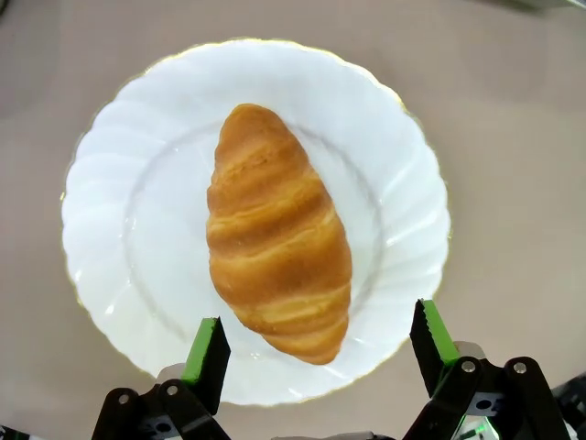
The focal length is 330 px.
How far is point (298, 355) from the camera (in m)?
0.173
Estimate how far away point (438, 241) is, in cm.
18.0
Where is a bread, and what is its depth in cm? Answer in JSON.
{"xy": [278, 234], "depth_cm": 13.7}
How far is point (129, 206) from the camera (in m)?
0.161
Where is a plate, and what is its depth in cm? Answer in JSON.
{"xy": [119, 183], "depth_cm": 15.5}
